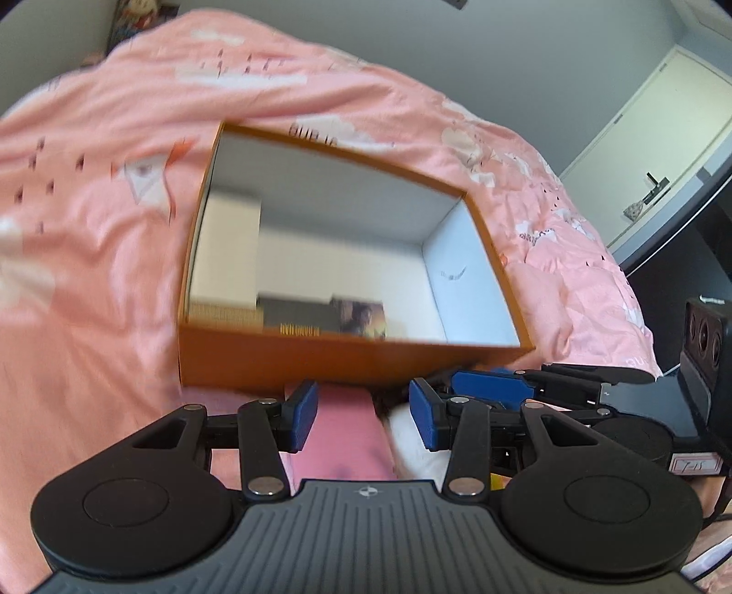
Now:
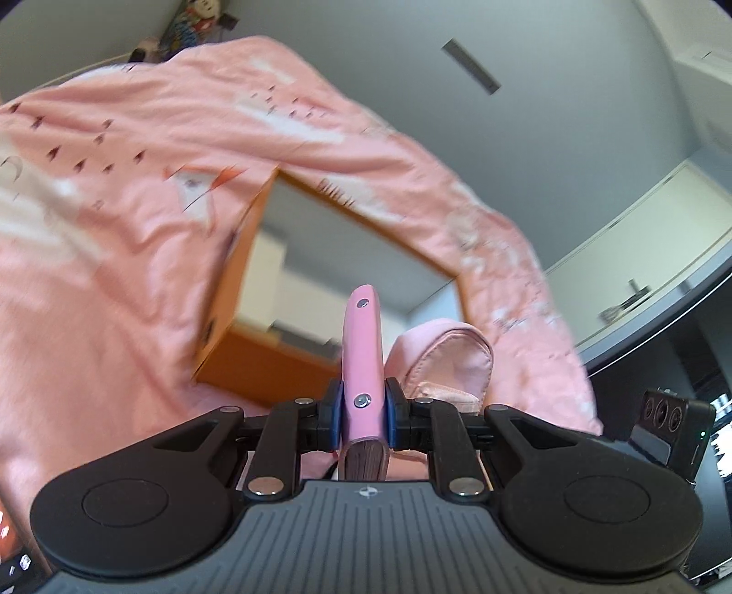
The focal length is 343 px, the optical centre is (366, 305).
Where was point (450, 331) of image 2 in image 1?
moved
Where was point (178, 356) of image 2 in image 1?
[161, 362]
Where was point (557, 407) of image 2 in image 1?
[605, 321]
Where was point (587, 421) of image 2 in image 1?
[638, 328]
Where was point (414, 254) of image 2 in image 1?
[414, 179]
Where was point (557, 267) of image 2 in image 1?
[571, 170]
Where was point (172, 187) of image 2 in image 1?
[122, 181]
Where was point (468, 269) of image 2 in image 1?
[479, 185]
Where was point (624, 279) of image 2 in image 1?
[640, 173]
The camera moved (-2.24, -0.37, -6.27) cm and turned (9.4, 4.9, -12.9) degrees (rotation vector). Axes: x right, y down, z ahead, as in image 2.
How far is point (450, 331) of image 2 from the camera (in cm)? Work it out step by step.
Same point in image 1: it moved, so can't triangulate
Depth ≈ 20.6 cm
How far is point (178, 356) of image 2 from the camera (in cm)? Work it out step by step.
Same point in image 1: (161, 362)
Lens distortion: too large to triangulate
Depth ≈ 27.5 cm
